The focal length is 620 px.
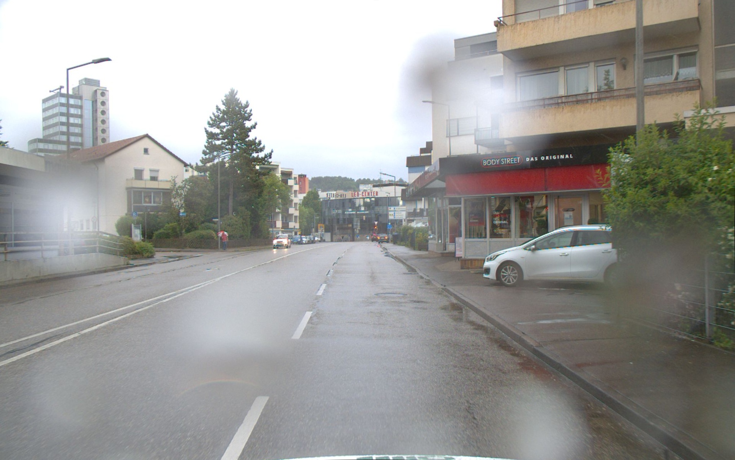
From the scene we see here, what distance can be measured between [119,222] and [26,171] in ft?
145

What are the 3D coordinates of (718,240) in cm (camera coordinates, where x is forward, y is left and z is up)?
(760, -424, -17)

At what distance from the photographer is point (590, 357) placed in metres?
6.96

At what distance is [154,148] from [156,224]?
10805 mm

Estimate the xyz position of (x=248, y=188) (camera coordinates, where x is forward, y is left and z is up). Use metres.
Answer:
(70.42, 14.21, 4.13)

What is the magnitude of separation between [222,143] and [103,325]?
61650mm

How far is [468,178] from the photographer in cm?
2142

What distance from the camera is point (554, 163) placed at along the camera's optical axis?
19835 millimetres

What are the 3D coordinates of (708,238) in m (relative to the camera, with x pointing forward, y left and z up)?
(7.98, -4.32, -0.15)

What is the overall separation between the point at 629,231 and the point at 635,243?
20 cm

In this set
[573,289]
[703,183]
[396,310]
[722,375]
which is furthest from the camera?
[573,289]

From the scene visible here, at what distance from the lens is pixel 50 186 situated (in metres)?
26.0

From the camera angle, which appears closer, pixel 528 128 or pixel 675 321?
pixel 675 321

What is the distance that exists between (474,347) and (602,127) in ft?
40.9

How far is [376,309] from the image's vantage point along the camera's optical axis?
1192 cm

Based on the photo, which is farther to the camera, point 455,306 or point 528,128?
point 528,128

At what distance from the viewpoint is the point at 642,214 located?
352 inches

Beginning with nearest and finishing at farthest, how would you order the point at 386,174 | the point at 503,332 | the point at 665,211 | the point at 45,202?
the point at 665,211, the point at 503,332, the point at 45,202, the point at 386,174

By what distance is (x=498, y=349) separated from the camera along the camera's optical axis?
318 inches

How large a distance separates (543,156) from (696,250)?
12585mm

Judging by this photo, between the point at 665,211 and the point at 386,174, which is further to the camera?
the point at 386,174

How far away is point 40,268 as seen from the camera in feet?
71.0

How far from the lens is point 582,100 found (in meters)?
19.3
